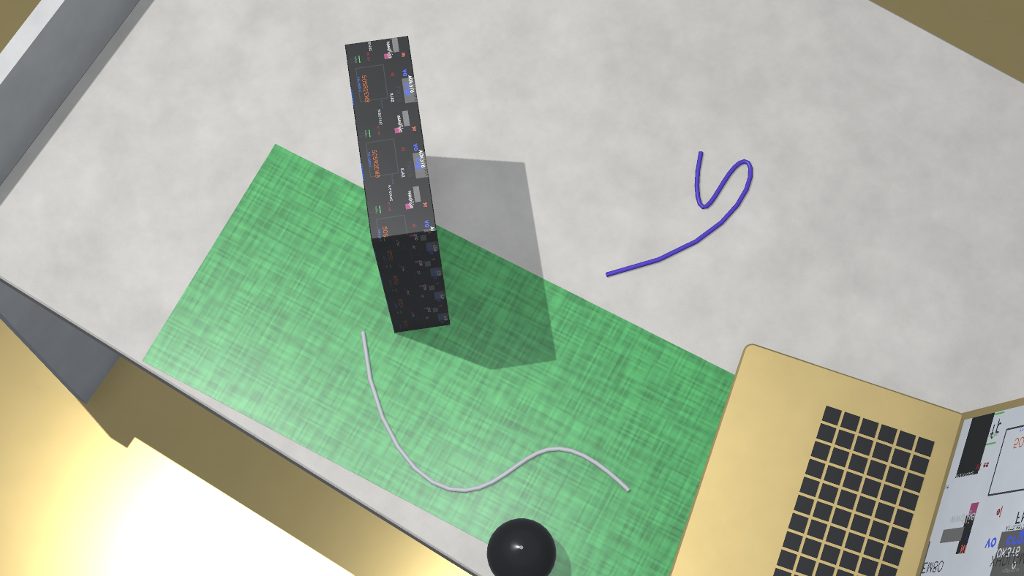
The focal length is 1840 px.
- the surface at [398, 31] vs the box at [397, 183] closest: the box at [397, 183]
- point-to-point distance the surface at [398, 31]–the box at [397, 183]: 0.41 m
- Euclidean distance the surface at [977, 321] to the ball at [521, 549]: 0.53 m
- viewer distance to the surface at [20, 223]: 1.91 m
- distance from the surface at [283, 42] to the surface at [77, 354]: 0.62 m
